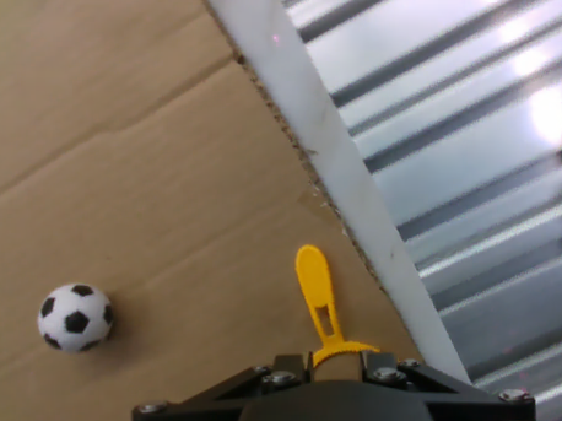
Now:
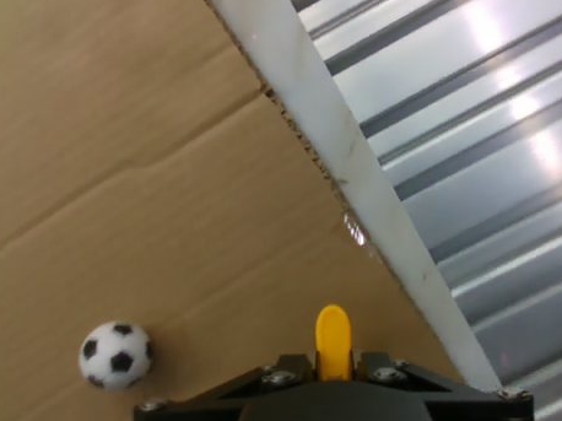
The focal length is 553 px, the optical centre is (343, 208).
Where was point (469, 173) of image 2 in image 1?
[442, 148]
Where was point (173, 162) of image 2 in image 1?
[143, 127]
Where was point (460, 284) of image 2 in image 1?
[431, 263]
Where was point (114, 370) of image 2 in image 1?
[69, 329]
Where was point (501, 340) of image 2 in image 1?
[473, 326]
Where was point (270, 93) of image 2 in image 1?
[241, 60]
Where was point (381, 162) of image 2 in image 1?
[352, 134]
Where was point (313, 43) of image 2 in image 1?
[288, 12]
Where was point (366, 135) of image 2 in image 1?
[339, 103]
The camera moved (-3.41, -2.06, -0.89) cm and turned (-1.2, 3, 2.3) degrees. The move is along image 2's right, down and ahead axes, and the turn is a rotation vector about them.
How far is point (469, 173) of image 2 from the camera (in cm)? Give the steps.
Match in image 1: (442, 148)
Lens distortion: small
With the camera's turn undone = (442, 148) rotated by (1.2, -3, -2.3) degrees = (410, 133)
Shift in x = 410 − 469 = -59 px
Pixels from centre = 410 − 343 = 67 px
Depth = (focal length × move right − pixels from centre × move ahead) / shift = (553 × (-3.41) − 67 × (-0.89)) / (-59) = (-1885.73 − (-59.63)) / (-59) = -1826.1 / (-59) = 31.0 cm
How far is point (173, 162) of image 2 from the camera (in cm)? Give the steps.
Match in image 1: (143, 127)
Lens distortion: small
With the camera's turn undone = (143, 127) rotated by (1.2, -3, -2.3) degrees = (105, 122)
Shift in x = 105 − 173 = -68 px
Pixels from centre = 105 − 343 = -238 px
Depth = (focal length × move right − pixels from centre × move ahead) / shift = (553 × (-3.41) − (-238) × (-0.89)) / (-68) = (-1885.73 − 211.82) / (-68) = -2097.55 / (-68) = 30.8 cm
